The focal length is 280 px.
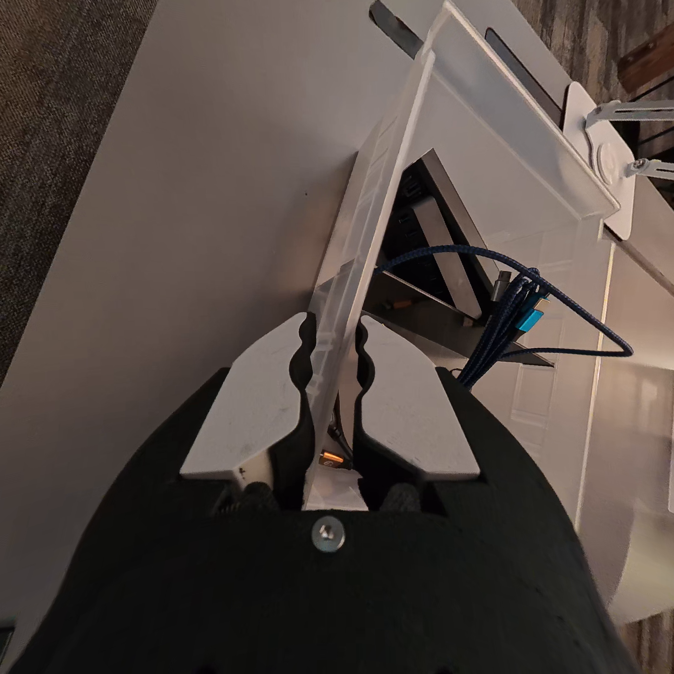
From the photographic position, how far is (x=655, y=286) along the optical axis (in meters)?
0.529

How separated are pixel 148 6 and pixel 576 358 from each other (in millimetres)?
1323

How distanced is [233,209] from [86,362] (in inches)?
5.09

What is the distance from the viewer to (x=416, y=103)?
0.145 meters

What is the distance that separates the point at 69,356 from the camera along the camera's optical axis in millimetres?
155

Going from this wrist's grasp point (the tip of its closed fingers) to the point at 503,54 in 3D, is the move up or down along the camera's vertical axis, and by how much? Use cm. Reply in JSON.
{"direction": "up", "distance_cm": 33.0}

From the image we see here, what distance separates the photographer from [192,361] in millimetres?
182

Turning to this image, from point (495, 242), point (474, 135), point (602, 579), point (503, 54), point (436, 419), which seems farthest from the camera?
point (602, 579)

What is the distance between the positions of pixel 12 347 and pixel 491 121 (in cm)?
100.0

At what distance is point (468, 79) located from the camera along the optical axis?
0.595 feet

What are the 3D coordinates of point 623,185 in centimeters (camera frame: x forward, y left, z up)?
(46.8, -47.3, 25.1)

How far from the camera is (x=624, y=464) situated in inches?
17.78

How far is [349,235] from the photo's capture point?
167mm

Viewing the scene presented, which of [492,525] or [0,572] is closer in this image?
[492,525]

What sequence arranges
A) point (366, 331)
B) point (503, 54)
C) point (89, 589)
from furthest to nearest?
point (503, 54) > point (366, 331) > point (89, 589)

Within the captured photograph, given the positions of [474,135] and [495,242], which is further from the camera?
[495,242]

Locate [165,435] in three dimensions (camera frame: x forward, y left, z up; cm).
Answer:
(7.2, 4.3, -2.5)

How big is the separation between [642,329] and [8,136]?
1.400 metres

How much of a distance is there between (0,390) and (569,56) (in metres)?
3.003

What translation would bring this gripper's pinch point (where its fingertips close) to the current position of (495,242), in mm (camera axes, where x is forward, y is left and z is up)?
(145, -163, 87)

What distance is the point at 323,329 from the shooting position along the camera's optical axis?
154 mm

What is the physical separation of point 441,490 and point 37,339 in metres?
0.204

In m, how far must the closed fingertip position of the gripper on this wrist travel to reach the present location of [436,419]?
0.080

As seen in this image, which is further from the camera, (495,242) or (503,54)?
(503,54)

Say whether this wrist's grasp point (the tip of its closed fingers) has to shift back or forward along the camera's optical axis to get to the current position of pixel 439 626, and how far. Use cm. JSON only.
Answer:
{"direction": "back", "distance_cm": 10.4}

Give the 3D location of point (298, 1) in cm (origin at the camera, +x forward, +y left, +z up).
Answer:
(22.2, 3.0, 26.4)

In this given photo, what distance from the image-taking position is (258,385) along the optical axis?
8.7cm
